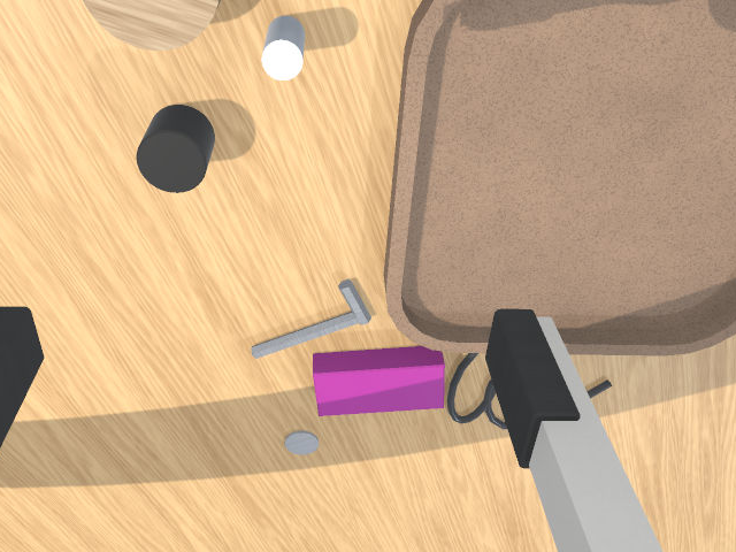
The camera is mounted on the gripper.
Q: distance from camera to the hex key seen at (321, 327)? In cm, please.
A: 35.2 centimetres
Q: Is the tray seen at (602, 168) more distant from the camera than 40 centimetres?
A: no
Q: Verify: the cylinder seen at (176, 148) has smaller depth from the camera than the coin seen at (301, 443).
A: yes
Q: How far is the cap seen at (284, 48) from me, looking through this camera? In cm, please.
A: 23.9 centimetres
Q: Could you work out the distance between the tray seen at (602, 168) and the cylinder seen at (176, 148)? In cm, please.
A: 18.6 centimetres
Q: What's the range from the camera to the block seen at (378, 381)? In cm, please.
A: 36.2 centimetres
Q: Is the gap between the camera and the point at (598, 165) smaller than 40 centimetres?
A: yes
